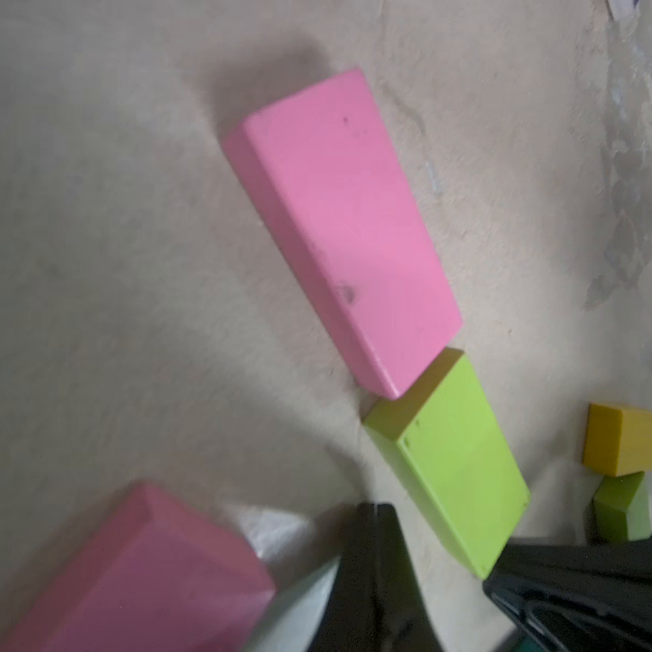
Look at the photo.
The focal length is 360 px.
1. Would you say the pink block seen at [311, 155] is wider than 1.6 cm?
[a] Yes
[b] No
a
2. Please compute the straight-line distance between the lime green block seen at [622, 501] and the pink block seen at [311, 155].
[a] 20 cm
[b] 41 cm
a
